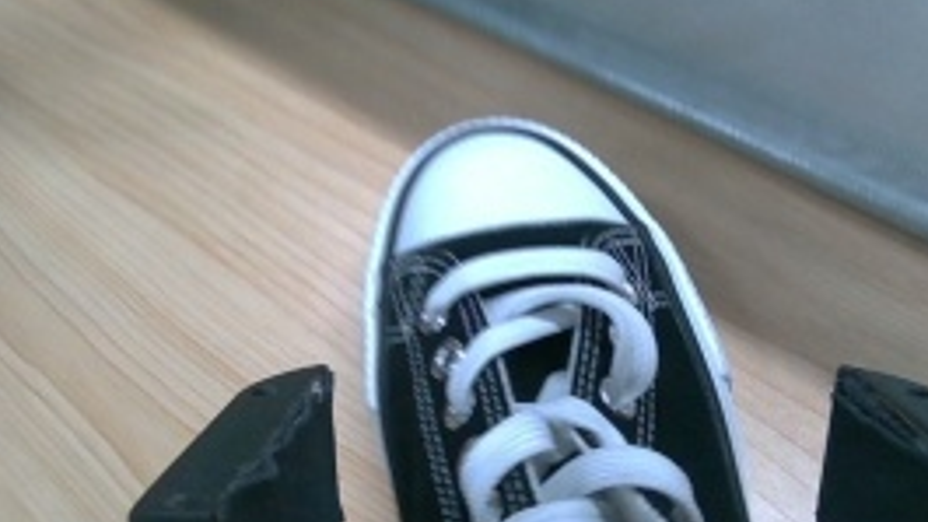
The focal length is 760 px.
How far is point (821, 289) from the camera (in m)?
0.23
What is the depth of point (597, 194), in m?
0.20
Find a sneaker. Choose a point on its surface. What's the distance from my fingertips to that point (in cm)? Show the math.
Where the fingertips would meet: at (573, 429), depth ≈ 11.2 cm
Sneaker: at (548, 387), depth ≈ 16.1 cm
Forward = object depth - fingertip depth = 16.1 - 11.2 = 4.9 cm
Right of the fingertips ≈ -0.1 cm
Down from the fingertips ≈ -0.5 cm
Distance = sqrt(forward^2 + right^2 + down^2) = sqrt(4.9^2 + (-0.1)^2 + (-0.5)^2) = 4.9 cm
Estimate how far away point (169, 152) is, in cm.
29.4
